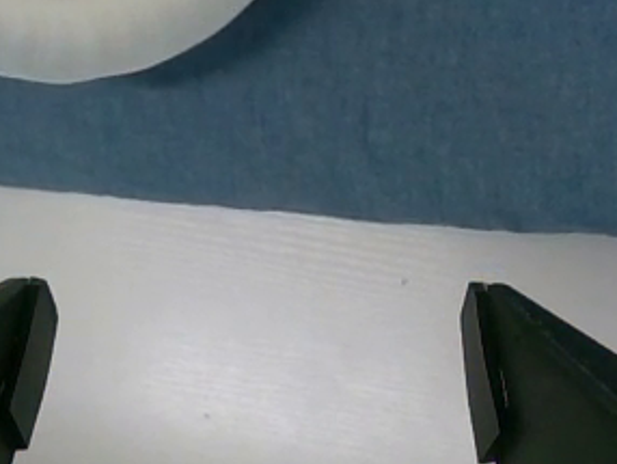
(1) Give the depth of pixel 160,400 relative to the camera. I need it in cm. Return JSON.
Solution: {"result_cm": 40.2}
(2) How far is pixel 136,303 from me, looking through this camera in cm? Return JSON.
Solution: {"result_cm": 39.7}
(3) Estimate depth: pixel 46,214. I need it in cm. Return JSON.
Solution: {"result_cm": 40.5}
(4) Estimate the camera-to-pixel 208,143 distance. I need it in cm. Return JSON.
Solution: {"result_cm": 36.0}
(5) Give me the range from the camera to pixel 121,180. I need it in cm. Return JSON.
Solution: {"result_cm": 38.0}
